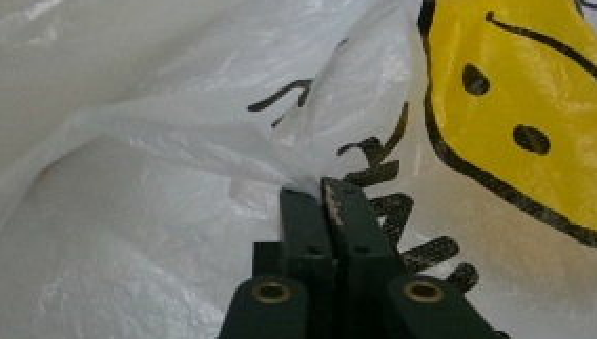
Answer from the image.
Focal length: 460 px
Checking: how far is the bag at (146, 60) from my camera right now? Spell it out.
Twenty-one centimetres

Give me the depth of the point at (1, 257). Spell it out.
Nineteen centimetres

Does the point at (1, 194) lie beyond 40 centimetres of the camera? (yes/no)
No

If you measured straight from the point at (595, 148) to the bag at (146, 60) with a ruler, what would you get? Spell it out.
Twenty centimetres

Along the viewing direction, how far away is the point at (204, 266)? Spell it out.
Eighteen centimetres

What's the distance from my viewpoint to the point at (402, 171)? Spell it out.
Nineteen centimetres

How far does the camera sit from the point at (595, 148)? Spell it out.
Twenty centimetres

